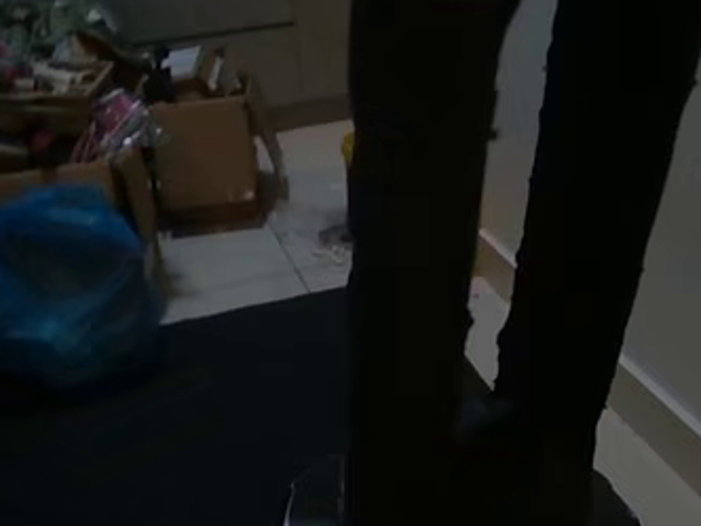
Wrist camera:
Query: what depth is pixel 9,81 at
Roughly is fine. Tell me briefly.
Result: Looks like 65in.
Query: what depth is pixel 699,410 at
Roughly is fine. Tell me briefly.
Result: Looks like 45in.
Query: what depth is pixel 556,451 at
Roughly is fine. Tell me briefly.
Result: Looks like 3in.
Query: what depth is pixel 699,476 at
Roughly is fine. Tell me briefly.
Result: Looks like 45in.
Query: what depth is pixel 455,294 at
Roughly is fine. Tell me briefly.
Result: Looks like 3in.
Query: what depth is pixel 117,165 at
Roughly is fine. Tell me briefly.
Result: Looks like 63in.
